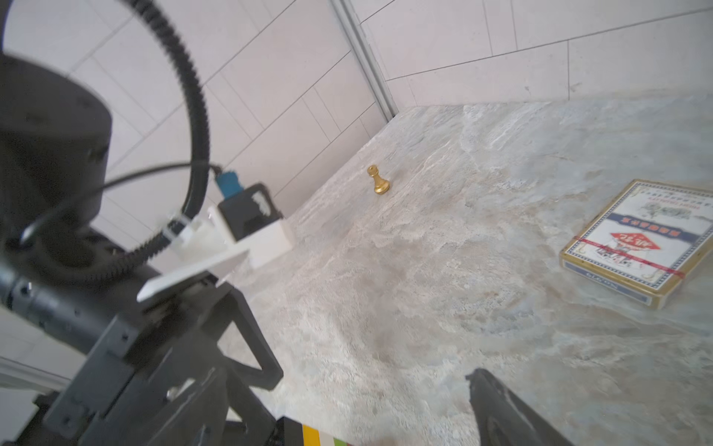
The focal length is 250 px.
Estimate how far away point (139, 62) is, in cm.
48.3
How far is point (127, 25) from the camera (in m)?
0.461
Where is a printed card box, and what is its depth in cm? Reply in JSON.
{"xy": [637, 243], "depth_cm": 18.2}
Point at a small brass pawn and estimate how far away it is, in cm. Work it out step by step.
Pixel: (380, 181)
Edge pixels: (367, 168), (386, 191)
Span in pixels = sqrt((386 - 367)**2 + (191 - 168)**2) = 30 px
Physical span ~ 5.2 cm
Distance = focal length * physical span / span in pixels = 250 * 5.2 / 30 = 43.3 cm
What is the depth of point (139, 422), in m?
0.115
